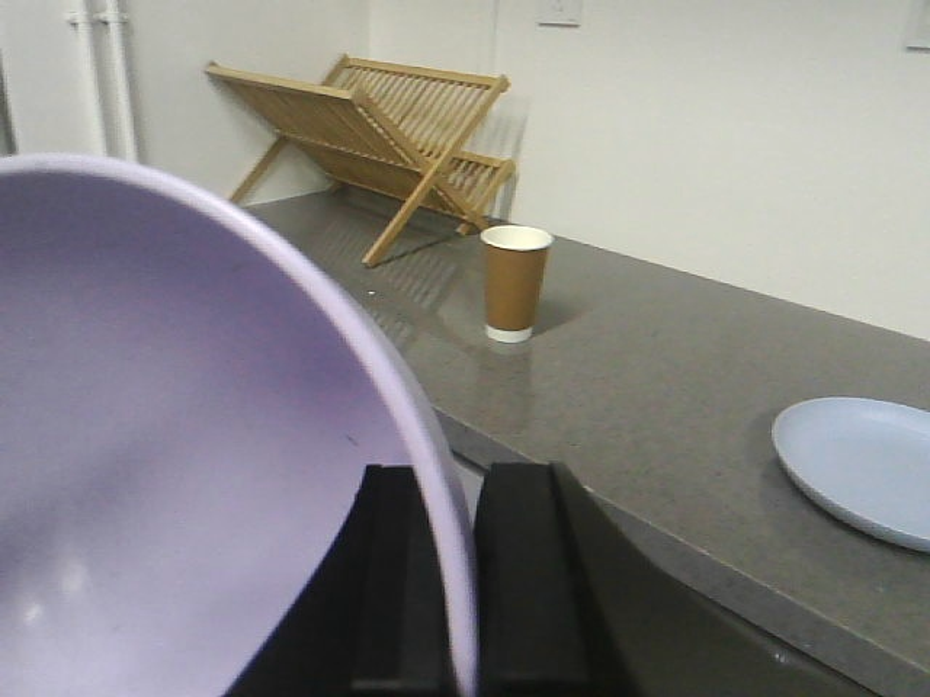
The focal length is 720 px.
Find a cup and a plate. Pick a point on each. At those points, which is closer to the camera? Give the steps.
Cup: pixel (515, 247), depth ~ 84.3 cm
Plate: pixel (858, 453), depth ~ 68.6 cm
Compare the depths: 68.6 < 84.3
Closer: plate
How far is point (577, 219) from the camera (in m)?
1.268
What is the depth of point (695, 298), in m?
1.061
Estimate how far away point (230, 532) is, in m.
0.162
